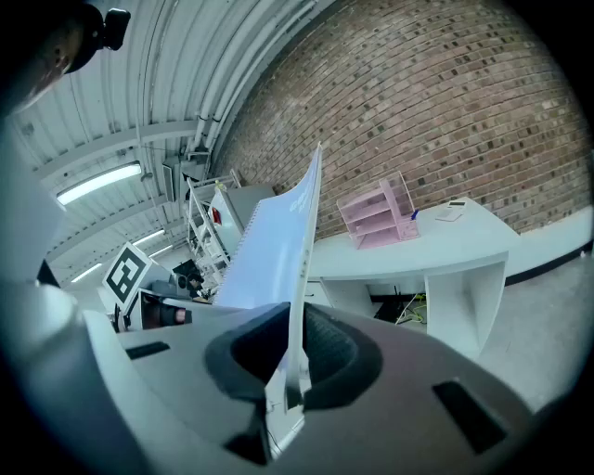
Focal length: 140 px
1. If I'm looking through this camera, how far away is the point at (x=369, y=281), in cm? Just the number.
106.6
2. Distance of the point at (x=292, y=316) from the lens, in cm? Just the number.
9.8
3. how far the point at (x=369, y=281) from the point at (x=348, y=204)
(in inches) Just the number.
29.9
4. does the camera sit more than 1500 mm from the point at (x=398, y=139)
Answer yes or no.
No
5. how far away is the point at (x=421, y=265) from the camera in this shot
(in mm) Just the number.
362
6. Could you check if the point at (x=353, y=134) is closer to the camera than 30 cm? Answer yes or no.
No
